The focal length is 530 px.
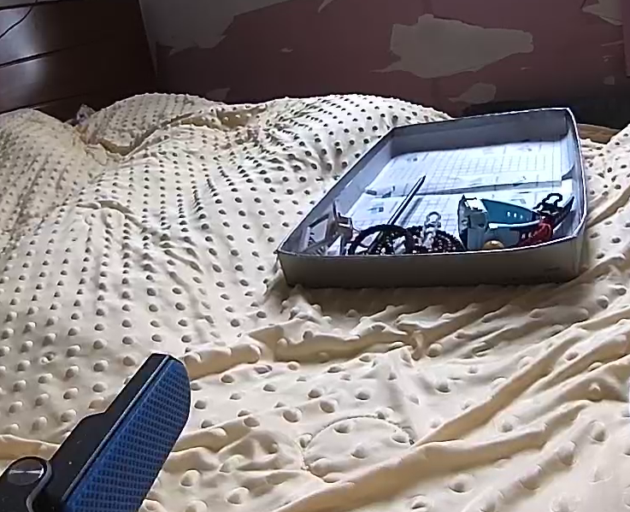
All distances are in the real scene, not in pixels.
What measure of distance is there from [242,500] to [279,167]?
472mm

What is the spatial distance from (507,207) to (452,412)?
0.716 feet

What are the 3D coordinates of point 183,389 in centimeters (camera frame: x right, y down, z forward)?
(-3.1, 3.1, 11.7)

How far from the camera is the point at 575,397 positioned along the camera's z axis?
9.35 inches

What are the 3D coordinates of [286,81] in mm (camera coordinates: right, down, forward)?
(-95, -521, 1530)

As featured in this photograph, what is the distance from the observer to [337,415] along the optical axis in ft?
0.901

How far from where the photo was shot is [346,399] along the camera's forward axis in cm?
28.8

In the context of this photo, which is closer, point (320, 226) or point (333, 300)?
point (333, 300)

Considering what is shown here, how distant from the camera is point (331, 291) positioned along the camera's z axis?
428 millimetres

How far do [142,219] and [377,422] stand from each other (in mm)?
409

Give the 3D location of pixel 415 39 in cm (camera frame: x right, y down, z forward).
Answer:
(25.4, -57.3, 129.4)

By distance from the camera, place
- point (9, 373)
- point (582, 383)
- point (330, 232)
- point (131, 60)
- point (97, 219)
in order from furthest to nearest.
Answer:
point (131, 60)
point (97, 219)
point (330, 232)
point (9, 373)
point (582, 383)

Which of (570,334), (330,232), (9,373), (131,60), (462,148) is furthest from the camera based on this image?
(131,60)

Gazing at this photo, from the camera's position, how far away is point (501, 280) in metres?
0.364

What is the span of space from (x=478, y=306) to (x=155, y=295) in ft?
0.824

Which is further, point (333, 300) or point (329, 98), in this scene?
point (329, 98)

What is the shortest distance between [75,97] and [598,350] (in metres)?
1.538

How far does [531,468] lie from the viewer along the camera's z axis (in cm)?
20.3

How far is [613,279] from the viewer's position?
33.4cm

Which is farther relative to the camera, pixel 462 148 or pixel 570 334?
pixel 462 148

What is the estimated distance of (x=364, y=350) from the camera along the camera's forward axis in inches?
13.61

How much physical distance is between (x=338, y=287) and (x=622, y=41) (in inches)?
42.17

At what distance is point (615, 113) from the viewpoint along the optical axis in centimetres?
92.5
